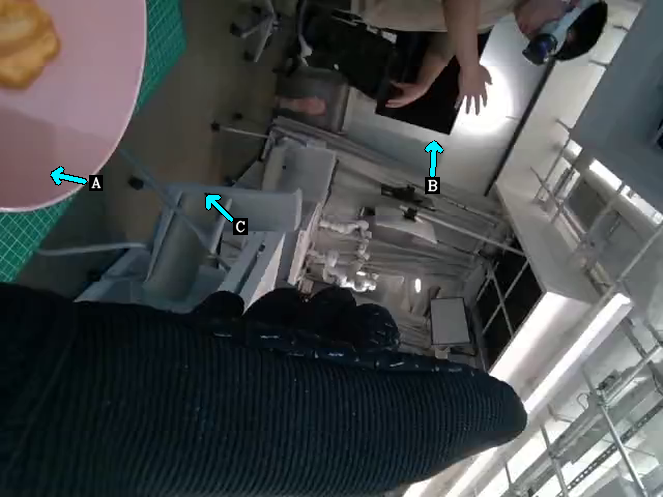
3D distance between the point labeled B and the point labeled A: 13.8 ft
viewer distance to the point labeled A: 0.9 ft
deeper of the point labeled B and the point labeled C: The point labeled B
